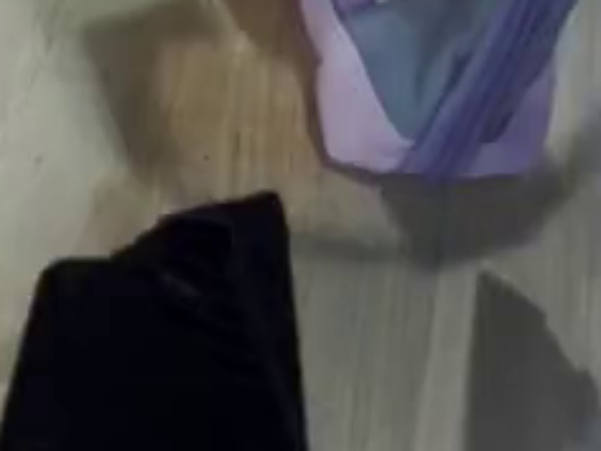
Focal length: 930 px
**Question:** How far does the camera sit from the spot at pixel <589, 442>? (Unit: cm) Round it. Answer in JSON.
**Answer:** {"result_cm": 28}

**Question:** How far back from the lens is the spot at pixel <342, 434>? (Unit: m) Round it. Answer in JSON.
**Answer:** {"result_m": 0.26}

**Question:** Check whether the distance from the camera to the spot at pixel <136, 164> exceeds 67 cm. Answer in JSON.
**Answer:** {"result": false}

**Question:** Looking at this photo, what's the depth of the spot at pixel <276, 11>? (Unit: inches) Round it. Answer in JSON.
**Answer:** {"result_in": 12}

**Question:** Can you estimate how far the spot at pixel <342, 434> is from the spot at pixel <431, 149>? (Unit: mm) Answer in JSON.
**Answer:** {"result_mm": 82}

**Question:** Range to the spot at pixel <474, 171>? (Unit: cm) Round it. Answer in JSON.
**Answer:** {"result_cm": 28}

